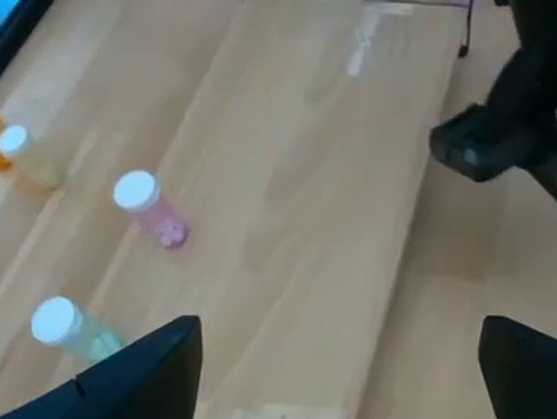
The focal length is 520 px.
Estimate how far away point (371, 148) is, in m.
0.37
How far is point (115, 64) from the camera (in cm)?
52.6
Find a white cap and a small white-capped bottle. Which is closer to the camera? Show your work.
White cap: at (136, 190), depth: about 31.4 cm
Small white-capped bottle: at (19, 148), depth: about 41.8 cm
Comparison: 31.4 < 41.8
Closer to the camera: white cap
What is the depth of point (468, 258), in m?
0.37
